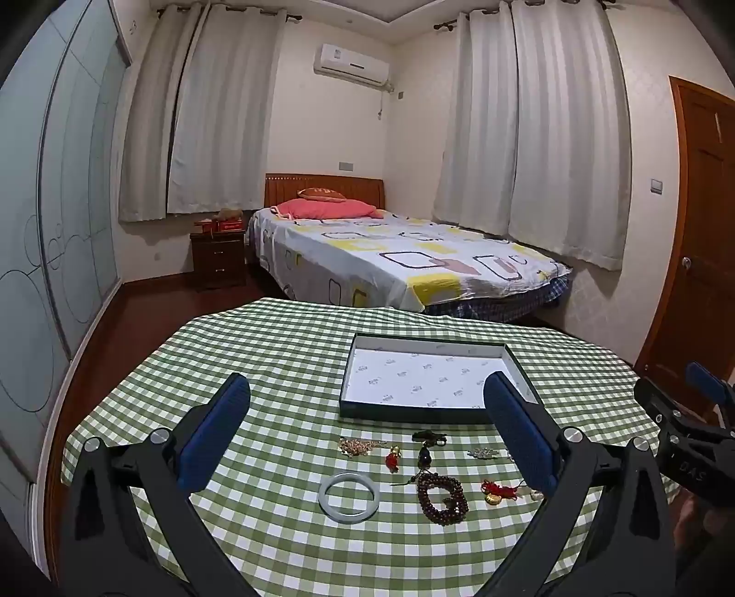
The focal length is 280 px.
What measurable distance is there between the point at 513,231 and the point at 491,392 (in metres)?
2.084

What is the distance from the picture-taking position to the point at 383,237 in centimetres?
149.9

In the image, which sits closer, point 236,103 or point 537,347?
point 537,347

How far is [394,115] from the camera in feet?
8.910

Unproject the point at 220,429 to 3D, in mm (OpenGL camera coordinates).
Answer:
(-52, -47, -82)

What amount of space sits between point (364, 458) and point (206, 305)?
74.67 inches

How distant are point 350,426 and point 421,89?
310.1 cm

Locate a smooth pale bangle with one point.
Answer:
(349, 497)

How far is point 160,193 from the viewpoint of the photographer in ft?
5.706

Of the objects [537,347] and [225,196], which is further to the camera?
[225,196]

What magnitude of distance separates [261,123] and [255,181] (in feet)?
1.785

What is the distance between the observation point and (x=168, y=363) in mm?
441

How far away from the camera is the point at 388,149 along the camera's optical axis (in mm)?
2905

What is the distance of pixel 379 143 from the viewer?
2.902 metres

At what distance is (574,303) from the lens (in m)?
1.546

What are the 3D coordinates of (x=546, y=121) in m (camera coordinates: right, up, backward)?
(1.232, 1.213, -1.382)

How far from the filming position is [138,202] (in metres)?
1.670

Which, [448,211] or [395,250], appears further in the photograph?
[448,211]
